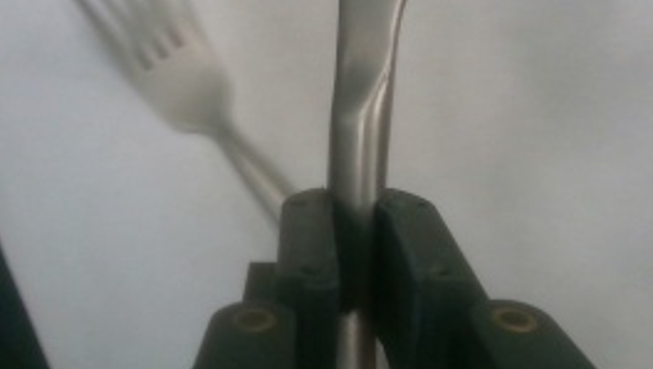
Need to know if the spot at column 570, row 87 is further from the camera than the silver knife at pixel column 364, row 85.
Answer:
yep
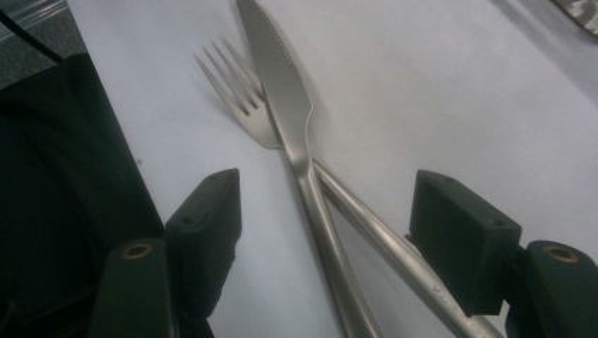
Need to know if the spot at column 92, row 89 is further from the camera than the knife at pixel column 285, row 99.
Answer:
yep
